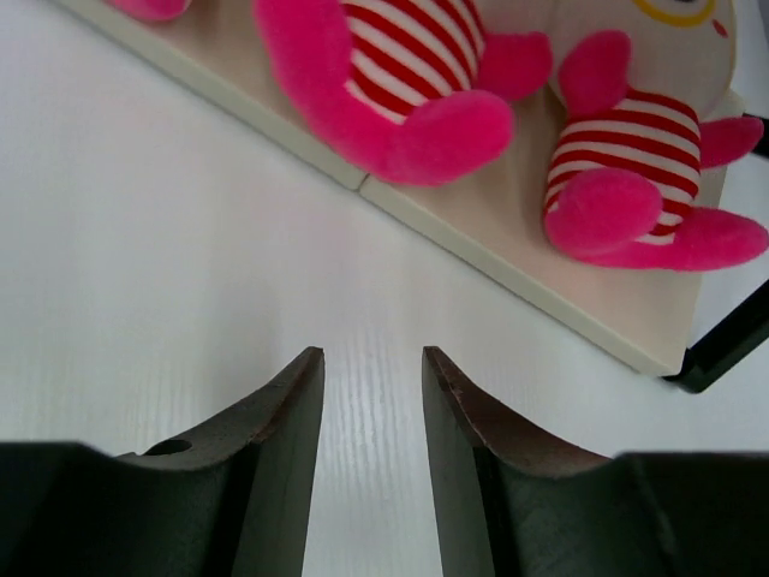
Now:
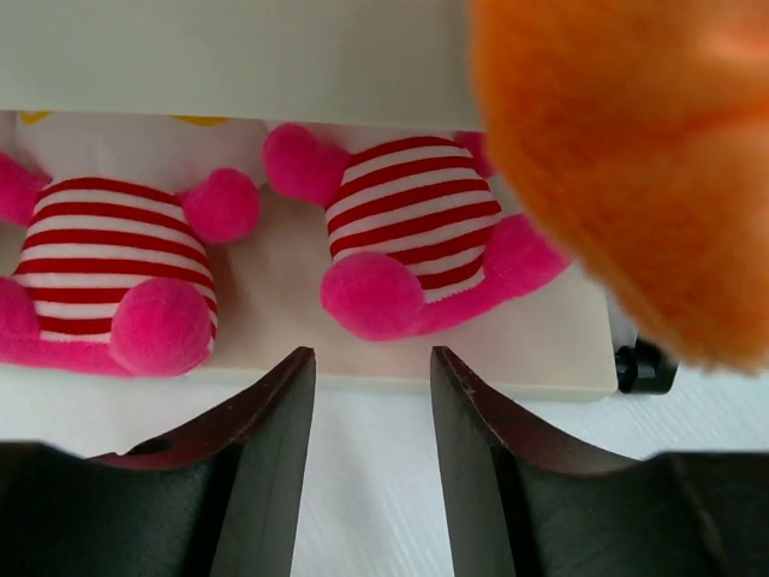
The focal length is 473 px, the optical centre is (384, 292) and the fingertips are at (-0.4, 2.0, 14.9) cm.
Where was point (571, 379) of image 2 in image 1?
[652, 349]
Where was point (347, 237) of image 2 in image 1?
[598, 152]
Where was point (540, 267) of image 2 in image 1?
[728, 255]
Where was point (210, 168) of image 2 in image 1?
[533, 29]
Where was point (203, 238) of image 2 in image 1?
[485, 83]
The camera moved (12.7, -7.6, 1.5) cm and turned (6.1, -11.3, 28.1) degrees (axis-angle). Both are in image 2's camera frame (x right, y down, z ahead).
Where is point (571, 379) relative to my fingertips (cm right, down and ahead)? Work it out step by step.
In image 1: (652, 349)
Lens distortion: small
Without the rotation = (652, 349) rotated by (-6.1, 11.3, -28.1) degrees = (798, 232)
Shift in x = 798 - 571 = 227 px
Pixels from centre = 798 - 384 = 414 px
Depth = (focal length * move right - pixels from centre * move ahead) / shift = (473 * 12.7 - 414 * 1.5) / 227 = (6007.1 - 621) / 227 = 5386.1 / 227 = 23.7 cm
Right of the camera = (x - centre x) * depth / focal length = (571 - 384) * 23.7 / 473 = 9.4 cm
Down from the camera = (y - centre y) * depth / focal length = (379 - 292) * 23.7 / 473 = 4.4 cm
From the fingertips = (right, down, depth) - fingertips = (9.4, 4.4, 23.7) - (-0.4, 2.0, 14.9) = (9.8, 2.4, 8.8) cm
Between the fingers? no
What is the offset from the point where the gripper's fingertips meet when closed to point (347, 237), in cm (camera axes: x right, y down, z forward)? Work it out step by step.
In image 1: (598, 152)
Lens distortion: small
Without the rotation = (598, 152) rotated by (-6.1, 11.3, -28.1) degrees = (618, 81)
Shift in x = 618 - 347 = 271 px
Pixels from centre = 618 - 384 = 234 px
Depth = (focal length * move right - pixels from centre * move ahead) / shift = (473 * 12.7 - 234 * 1.5) / 271 = (6007.1 - 351) / 271 = 5656.1 / 271 = 20.9 cm
Right of the camera = (x - centre x) * depth / focal length = (347 - 384) * 20.9 / 473 = -1.6 cm
Down from the camera = (y - centre y) * depth / focal length = (237 - 292) * 20.9 / 473 = -2.4 cm
From the fingertips = (right, down, depth) - fingertips = (-1.6, -2.4, 20.9) - (-0.4, 2.0, 14.9) = (-1.2, -4.4, 6.0) cm
Between the fingers? no
